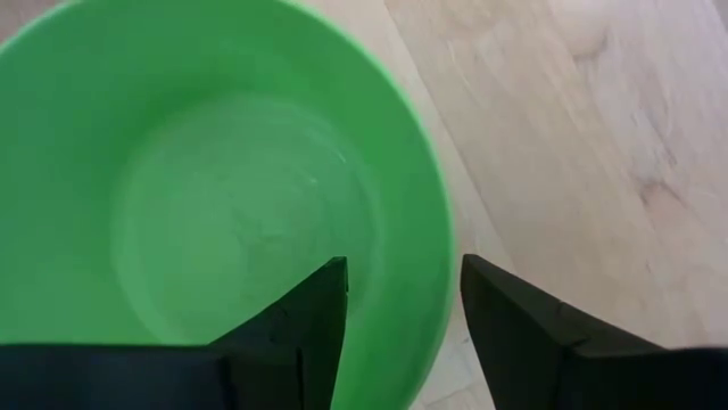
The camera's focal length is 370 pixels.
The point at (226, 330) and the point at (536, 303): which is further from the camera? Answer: The point at (226, 330)
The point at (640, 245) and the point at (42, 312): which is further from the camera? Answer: The point at (640, 245)
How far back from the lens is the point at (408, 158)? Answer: 111 mm
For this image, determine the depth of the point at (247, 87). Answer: 124 mm
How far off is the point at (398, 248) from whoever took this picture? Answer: 124 mm
